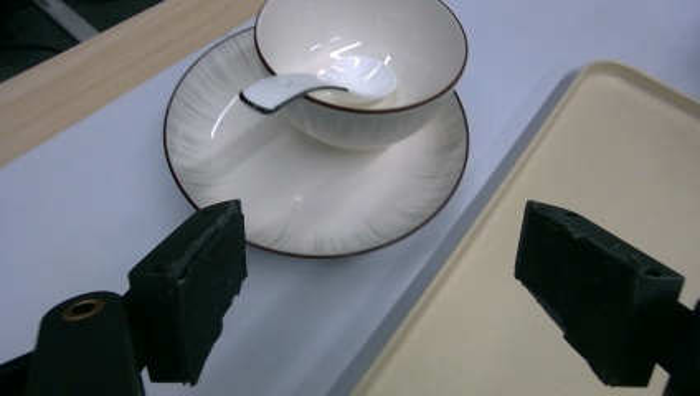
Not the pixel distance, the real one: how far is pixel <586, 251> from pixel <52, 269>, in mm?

About 246 mm.

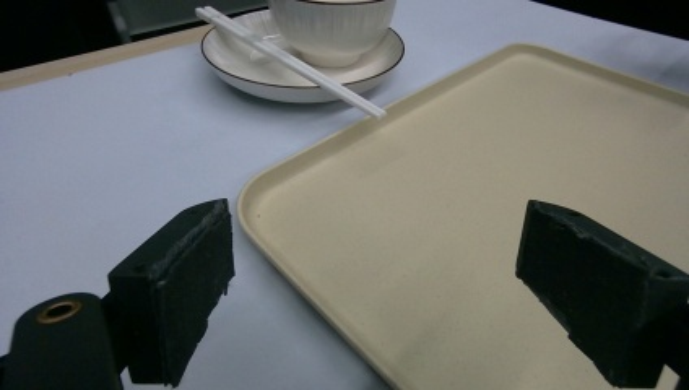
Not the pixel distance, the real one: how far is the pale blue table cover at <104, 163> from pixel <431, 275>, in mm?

About 228 mm.

